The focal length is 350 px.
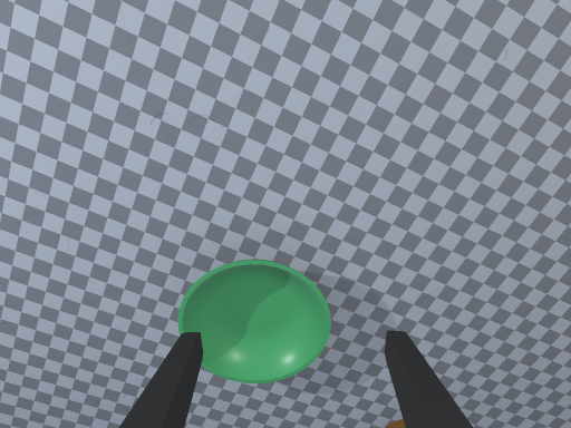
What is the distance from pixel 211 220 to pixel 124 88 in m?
0.091

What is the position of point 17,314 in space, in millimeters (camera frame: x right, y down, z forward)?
(-194, 73, 250)

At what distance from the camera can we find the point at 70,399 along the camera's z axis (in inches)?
11.13

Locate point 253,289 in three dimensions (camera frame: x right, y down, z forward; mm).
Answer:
(-22, 53, 243)

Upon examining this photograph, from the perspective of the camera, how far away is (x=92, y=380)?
10.86 inches

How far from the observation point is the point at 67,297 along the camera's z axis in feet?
0.807

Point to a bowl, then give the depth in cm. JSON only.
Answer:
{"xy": [255, 320], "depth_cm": 25.3}

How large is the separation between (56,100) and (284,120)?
0.130 meters

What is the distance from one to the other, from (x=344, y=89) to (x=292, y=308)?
15.1 centimetres

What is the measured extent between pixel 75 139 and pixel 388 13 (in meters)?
0.191

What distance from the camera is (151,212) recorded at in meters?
0.224

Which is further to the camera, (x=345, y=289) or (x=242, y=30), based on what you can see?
(x=345, y=289)

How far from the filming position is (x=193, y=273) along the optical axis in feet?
0.792

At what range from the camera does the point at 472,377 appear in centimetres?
28.5

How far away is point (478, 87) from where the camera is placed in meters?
0.200

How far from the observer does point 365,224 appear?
0.231 m

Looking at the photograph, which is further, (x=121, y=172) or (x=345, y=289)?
(x=345, y=289)

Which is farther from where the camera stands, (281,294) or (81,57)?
(281,294)
